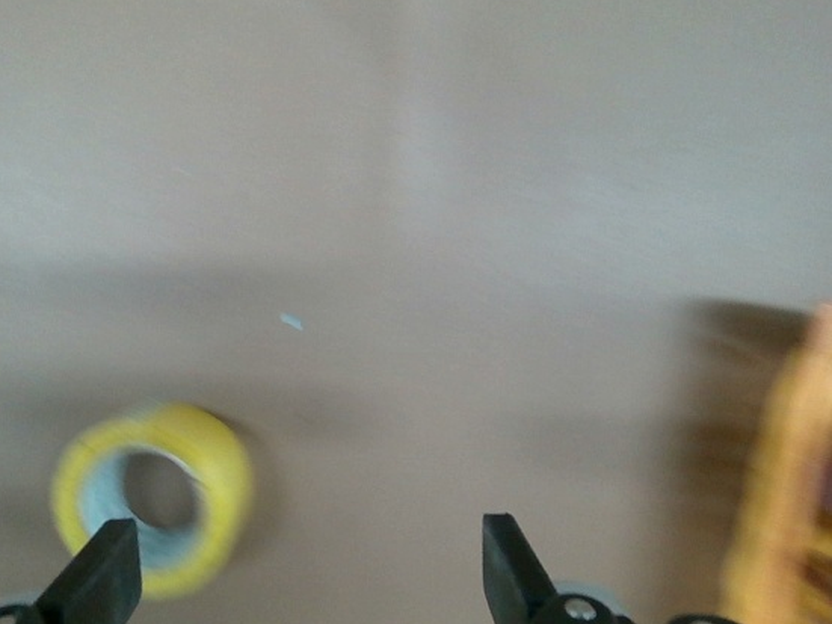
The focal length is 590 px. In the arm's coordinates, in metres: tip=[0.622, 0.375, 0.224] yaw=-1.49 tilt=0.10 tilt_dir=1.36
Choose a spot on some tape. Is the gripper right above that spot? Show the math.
Tape: at (183, 558)
Spot straight below the gripper: (366, 374)
Gap right in the image ≈ -0.110 m
Gap up in the image ≈ -0.105 m
Image right, in the arm's axes = (cos(yaw), sin(yaw)) = (cos(-1.49), sin(-1.49)) = (0.081, -0.997)
Image up, in the arm's axes = (-sin(yaw), cos(yaw)) = (0.997, 0.081)
Move = gap right × image right + gap up × image up = -0.110 × (0.081, -0.997) + (-0.105) × (0.997, 0.081) = (-0.114, 0.101) m
Target = tip + move = (0.622, 0.375) + (-0.114, 0.101) = (0.508, 0.476) m
Length of the move = √((-0.114)² + 0.101²) = 0.152 m
Lined up (within 0.02 m)? 0.152 ≥ 0.02, so no
